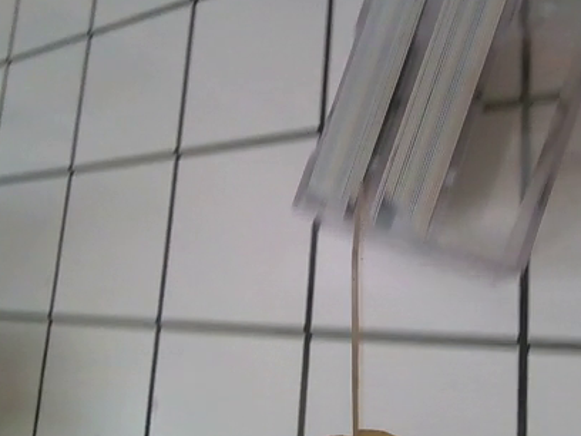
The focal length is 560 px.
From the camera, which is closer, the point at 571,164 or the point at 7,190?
the point at 571,164

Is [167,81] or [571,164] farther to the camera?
[167,81]

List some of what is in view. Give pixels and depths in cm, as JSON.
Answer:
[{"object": "card holder", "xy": [423, 103], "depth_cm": 19.9}]

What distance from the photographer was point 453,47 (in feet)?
0.645

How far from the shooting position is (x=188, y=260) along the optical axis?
0.318m

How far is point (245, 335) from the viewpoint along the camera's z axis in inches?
11.20

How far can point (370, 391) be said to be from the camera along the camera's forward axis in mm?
239

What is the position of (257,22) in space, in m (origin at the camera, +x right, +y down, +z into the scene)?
(-0.018, -0.110, 0.328)

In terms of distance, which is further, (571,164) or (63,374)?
(63,374)

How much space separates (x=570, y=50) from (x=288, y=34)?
14.8 centimetres

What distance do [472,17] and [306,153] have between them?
114 millimetres

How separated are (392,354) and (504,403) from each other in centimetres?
5.1

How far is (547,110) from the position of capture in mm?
223

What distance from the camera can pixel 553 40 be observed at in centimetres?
22.9

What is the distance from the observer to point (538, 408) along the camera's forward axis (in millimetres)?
200

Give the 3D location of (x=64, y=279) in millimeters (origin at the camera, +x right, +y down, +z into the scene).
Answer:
(-146, 41, 376)

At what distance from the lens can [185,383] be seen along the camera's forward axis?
0.300 metres

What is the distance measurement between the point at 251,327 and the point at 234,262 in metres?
0.036
